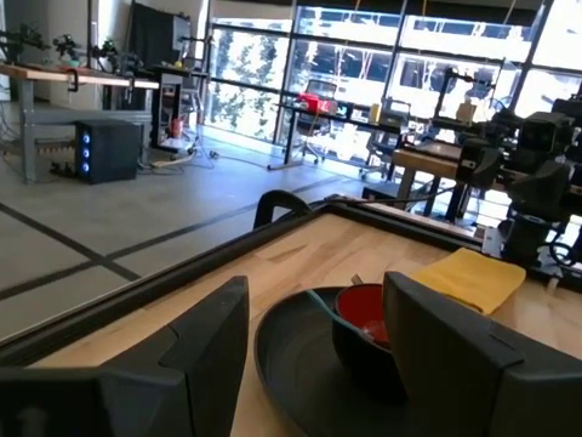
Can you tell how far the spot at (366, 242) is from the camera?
approximately 70.1 centimeters

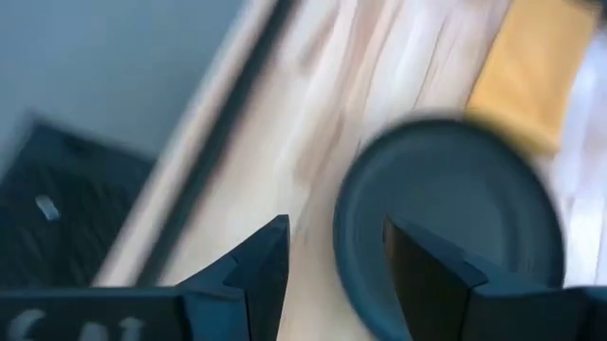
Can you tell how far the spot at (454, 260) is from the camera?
approximately 6.9 centimeters

